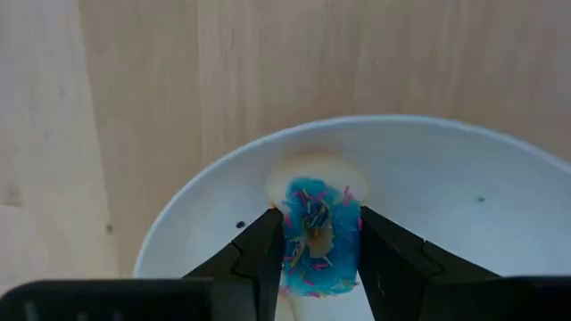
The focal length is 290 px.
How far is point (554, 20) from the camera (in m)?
0.09
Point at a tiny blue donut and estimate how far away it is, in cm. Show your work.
Pixel: (322, 218)
Opposite edges: (320, 297), (322, 180)
Apparent size = √((322 − 320)² + (297 − 180)²) = 117 px
Physical size ≈ 4.0 cm
Distance = focal length × physical size ÷ apparent size = 290 × 4.0 ÷ 117 = 9.9 cm
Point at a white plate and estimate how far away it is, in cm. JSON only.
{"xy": [468, 186], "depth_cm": 10.0}
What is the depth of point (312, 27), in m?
0.10
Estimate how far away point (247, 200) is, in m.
0.12
